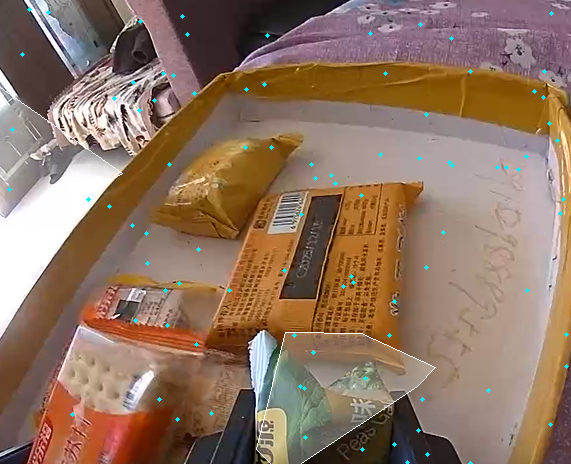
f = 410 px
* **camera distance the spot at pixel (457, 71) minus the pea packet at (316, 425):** 4.3 inches
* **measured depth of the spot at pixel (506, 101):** 7.4 inches
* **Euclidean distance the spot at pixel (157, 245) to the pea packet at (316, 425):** 6.8 inches
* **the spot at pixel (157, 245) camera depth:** 9.3 inches
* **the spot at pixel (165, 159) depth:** 10.1 inches
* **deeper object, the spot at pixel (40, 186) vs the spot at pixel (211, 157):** the spot at pixel (40, 186)
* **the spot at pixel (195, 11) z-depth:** 45.2 inches
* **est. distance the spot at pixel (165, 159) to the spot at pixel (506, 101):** 8.0 inches
